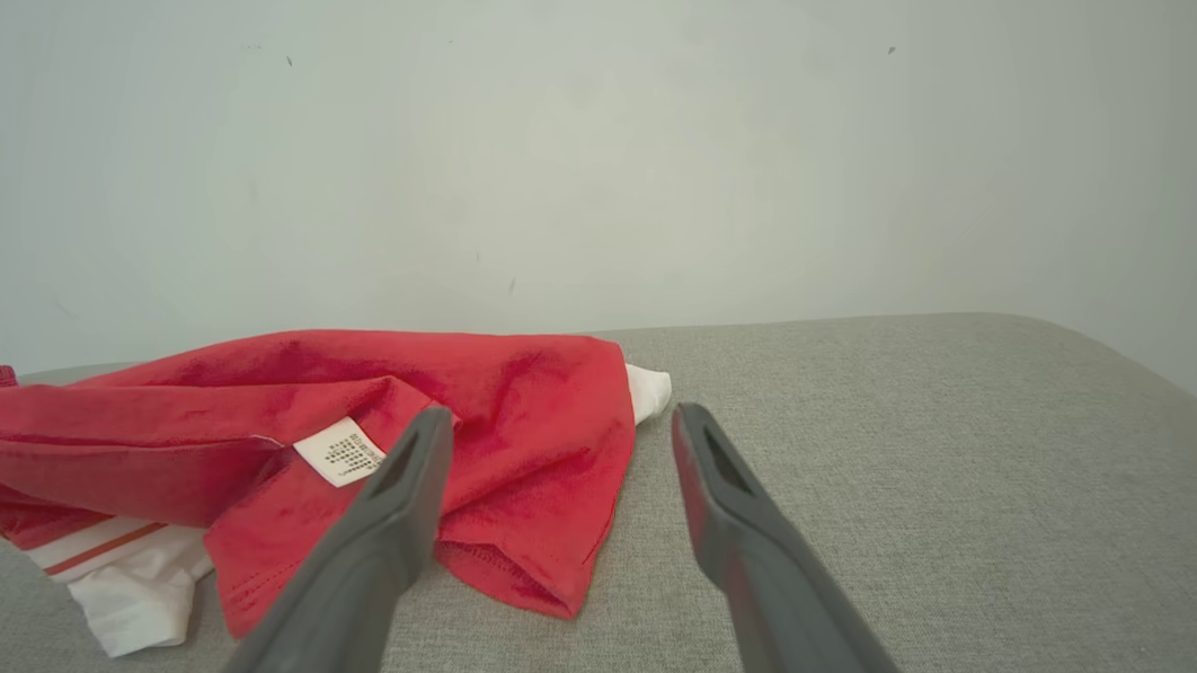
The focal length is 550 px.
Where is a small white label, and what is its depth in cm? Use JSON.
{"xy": [337, 451], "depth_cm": 23.1}
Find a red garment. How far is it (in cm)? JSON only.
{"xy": [157, 442], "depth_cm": 20.5}
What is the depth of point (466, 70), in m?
0.531
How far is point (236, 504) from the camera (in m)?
0.237
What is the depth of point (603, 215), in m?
0.583
